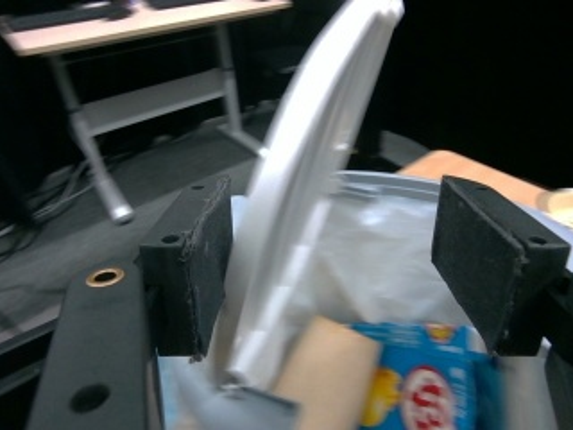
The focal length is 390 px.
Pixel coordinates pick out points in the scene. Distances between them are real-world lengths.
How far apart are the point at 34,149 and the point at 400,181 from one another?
2.056m

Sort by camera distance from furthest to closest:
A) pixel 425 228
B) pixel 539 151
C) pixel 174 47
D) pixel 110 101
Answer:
pixel 174 47 → pixel 110 101 → pixel 539 151 → pixel 425 228

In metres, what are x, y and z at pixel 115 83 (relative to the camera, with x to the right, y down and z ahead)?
(-0.824, -0.637, 1.920)

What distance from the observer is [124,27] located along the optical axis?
4.464 ft

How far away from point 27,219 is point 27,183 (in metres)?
0.499

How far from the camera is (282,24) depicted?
6.844 feet

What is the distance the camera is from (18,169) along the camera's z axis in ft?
5.929

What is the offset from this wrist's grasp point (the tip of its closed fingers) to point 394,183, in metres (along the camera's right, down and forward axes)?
(0.054, -0.022, 0.136)

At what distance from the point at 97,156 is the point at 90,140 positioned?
0.079m

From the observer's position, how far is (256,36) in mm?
2155

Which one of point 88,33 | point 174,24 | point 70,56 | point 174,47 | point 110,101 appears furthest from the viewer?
point 174,47

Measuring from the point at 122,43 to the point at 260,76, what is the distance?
798 millimetres

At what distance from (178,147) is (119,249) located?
2.748 feet

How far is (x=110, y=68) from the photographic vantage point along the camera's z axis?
6.163 ft

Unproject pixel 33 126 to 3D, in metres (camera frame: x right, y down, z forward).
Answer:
(-1.148, -0.403, 1.819)

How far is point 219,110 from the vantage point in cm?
247.1

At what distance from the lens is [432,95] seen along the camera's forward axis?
1.394 m

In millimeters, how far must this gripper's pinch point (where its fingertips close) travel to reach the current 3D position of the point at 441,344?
158

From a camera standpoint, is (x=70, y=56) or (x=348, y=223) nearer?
(x=348, y=223)

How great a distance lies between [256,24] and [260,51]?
139 millimetres

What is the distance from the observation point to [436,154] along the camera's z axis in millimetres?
755

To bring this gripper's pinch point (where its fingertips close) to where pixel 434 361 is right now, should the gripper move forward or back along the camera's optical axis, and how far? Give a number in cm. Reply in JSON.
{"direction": "forward", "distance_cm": 11.5}

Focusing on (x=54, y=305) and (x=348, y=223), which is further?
(x=54, y=305)

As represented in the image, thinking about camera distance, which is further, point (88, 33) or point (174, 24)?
point (174, 24)

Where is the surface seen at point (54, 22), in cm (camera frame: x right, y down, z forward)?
(-80.6, -67.1, 139.2)

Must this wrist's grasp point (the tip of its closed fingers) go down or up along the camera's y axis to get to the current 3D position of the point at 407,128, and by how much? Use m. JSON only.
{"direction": "up", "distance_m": 0.360}

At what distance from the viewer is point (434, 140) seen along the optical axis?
146.4 cm
